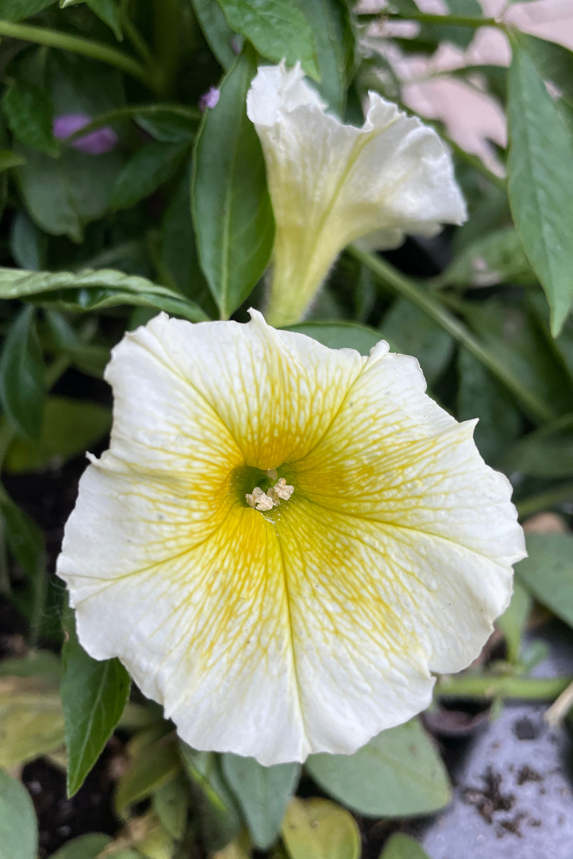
Operator: Identify whichever of the green stem seen at (452, 329) and the blurred purple flower seen at (90, 139) lies farther from the camera.
a. the blurred purple flower b. the green stem
Robot: b
Operator: Between pixel (394, 579) and pixel (513, 719), how much farther out is the latter?
a. 1.9 in b. 3.4 in c. 6.0 in d. 10.7 in
Robot: b
Operator: what is distance of the green leaf seen at (230, 196) to the camera
a. 3.0 in b. 7.5 in c. 4.7 in
Robot: b
Operator: between pixel (321, 133) and pixel (14, 634) which is further from camera
a. pixel (14, 634) b. pixel (321, 133)
Robot: a
